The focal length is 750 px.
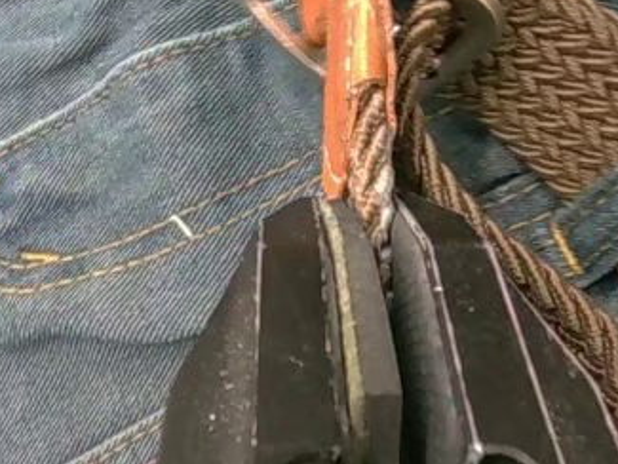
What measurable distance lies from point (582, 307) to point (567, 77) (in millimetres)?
36

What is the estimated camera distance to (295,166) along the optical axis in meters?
0.15

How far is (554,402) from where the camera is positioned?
63 millimetres

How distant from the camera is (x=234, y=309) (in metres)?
0.07

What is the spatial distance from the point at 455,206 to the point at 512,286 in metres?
0.03

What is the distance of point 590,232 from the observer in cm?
11.3

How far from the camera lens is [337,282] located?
0.07m

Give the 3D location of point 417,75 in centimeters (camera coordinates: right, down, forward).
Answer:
(1.5, -2.1, 10.1)

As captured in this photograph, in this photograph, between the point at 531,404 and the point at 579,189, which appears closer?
the point at 531,404

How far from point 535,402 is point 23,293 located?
128 mm

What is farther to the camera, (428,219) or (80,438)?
(80,438)

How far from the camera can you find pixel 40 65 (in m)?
0.17

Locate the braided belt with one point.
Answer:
[605,78]

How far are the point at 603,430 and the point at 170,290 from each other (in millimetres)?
105

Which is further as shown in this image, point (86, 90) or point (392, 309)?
point (86, 90)

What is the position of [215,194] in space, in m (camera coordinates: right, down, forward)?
(-0.019, -0.008, 0.153)

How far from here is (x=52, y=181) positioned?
0.16m

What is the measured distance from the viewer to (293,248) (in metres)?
0.08
